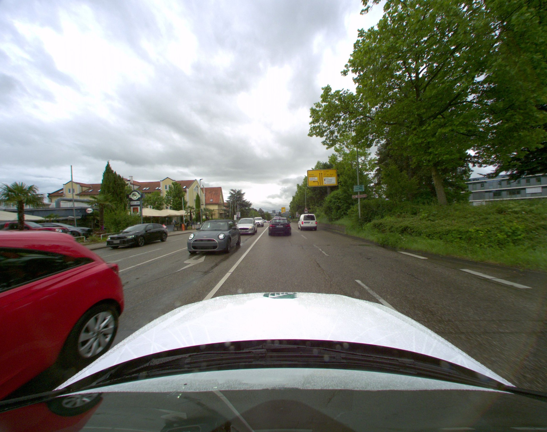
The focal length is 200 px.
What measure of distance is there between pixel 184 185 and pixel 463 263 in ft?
216

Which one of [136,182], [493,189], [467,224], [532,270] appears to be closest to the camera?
[532,270]

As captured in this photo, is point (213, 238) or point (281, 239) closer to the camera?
point (213, 238)

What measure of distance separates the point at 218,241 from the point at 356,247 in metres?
6.07

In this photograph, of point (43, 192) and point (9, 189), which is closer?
point (9, 189)

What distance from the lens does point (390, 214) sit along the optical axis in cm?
1321

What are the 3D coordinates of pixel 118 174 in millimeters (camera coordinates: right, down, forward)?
(-16470, -4137, 21247)

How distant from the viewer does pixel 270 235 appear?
15344 millimetres

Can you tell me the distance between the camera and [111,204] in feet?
56.6

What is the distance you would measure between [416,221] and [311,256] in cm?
572

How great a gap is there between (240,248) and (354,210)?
38.0 ft

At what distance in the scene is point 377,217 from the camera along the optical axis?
46.5 feet

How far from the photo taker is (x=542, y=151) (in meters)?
15.1

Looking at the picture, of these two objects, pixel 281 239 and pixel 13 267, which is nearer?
pixel 13 267

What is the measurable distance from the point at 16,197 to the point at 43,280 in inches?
629

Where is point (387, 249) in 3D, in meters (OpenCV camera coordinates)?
(4.65, 1.46, 8.66)

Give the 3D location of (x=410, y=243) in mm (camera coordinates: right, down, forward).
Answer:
(5625, 1197, 8669)

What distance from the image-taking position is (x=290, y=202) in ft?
260

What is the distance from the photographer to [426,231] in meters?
8.62

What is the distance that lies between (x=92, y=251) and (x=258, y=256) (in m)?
5.57

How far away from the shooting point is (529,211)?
6924 millimetres

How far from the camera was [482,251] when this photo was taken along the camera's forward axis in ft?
20.6

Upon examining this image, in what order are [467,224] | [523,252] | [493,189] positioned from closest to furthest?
[523,252] → [467,224] → [493,189]
